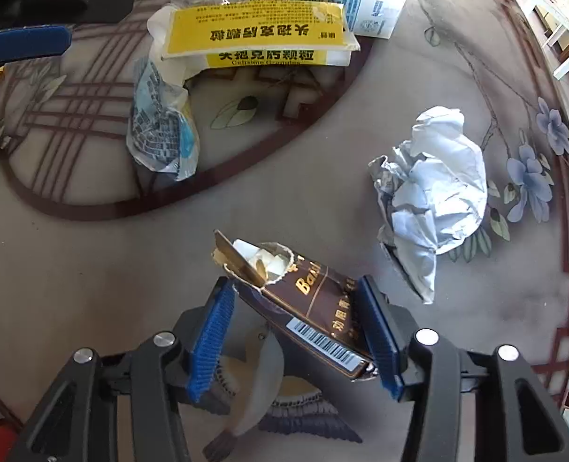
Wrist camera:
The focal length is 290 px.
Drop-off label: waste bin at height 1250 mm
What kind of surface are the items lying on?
They are lying on a greyish-brown surface decorated with blue flowers and dark reddish lattice patterns.

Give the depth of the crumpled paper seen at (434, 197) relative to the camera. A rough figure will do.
4 in or so.

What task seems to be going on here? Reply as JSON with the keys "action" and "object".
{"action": "gripping or picking up", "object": "crushed dark brown pack"}

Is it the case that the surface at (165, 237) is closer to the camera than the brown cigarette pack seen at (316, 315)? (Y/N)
N.

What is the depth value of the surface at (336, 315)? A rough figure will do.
The depth is 4 in.

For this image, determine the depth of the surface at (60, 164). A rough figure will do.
The camera is 7 in from the surface at (60, 164).

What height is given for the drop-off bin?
The drop-off bin's height is given as 1250 mm.

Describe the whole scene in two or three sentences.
A gripper with black and blue fingers is closing around a crushed, torn dark brown pack on a floral-patterned surface. A crumpled silvery-white wrapper lies nearby. Yellow packaging with black Chinese characters and a twisted blue and white wrapper lie farther away.

